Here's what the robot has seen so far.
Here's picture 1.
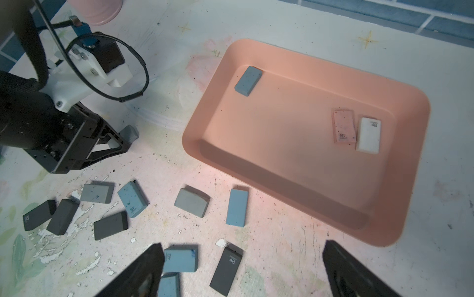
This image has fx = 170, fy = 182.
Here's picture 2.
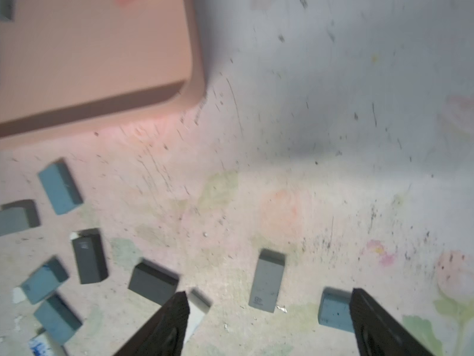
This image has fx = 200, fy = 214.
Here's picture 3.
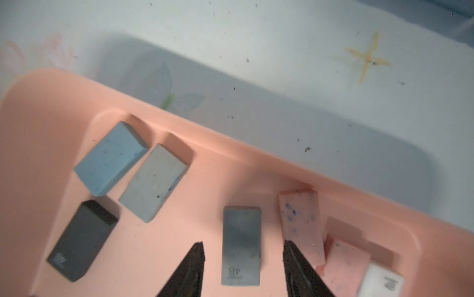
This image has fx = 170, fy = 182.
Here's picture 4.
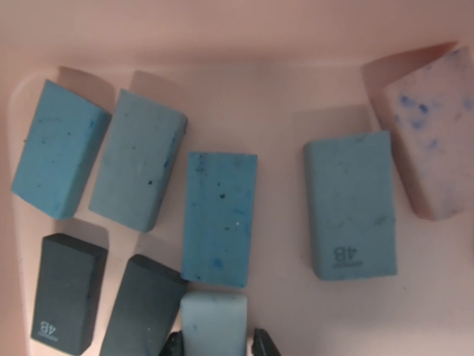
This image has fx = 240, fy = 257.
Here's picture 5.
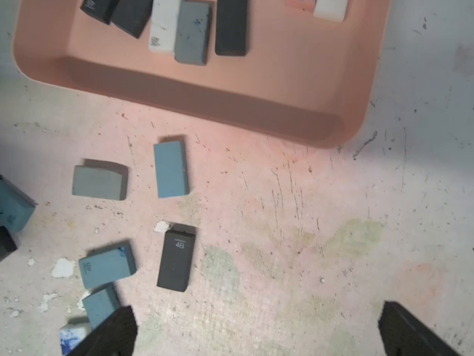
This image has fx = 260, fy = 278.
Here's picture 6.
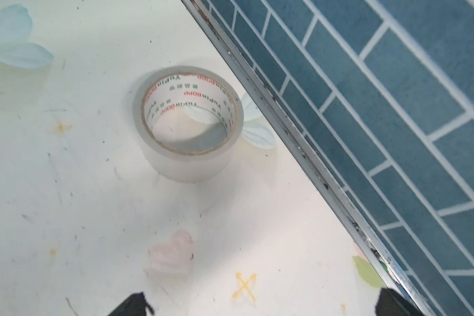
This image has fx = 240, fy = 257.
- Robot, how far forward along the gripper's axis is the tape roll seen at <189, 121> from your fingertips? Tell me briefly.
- The tape roll seen at <189, 121>: 7.3 in.
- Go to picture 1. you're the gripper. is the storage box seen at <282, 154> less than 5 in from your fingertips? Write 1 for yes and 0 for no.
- 0
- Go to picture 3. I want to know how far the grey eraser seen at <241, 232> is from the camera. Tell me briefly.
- Roughly 4.4 in.
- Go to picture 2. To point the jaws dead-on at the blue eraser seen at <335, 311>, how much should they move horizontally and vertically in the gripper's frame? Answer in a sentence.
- Correction is 2.5 in right and 3.5 in down.
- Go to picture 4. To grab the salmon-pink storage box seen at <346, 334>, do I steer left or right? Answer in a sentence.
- I'd say right.
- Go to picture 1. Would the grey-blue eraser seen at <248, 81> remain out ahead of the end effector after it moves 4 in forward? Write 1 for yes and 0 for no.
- 1
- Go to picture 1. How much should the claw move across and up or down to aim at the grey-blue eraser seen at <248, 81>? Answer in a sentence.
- You'd go 0.6 in right and 2.5 in up.
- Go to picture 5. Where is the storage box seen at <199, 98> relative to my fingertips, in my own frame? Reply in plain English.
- 1.8 in left, 1.5 in up and 6.5 in forward in the hand's frame.
